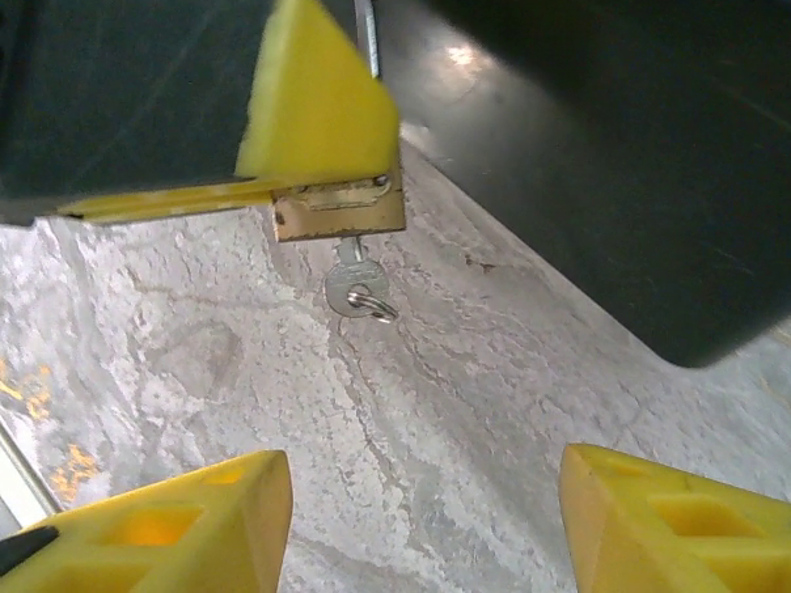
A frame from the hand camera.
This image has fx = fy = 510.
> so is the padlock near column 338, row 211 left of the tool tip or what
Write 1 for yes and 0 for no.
1
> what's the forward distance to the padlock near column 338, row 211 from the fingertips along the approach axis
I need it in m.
about 0.038 m
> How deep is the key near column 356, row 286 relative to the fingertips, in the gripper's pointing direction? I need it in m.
about 0.044 m
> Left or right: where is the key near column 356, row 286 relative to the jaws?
left
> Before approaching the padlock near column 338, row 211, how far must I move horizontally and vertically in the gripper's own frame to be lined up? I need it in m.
0.019 m left, 0.038 m up
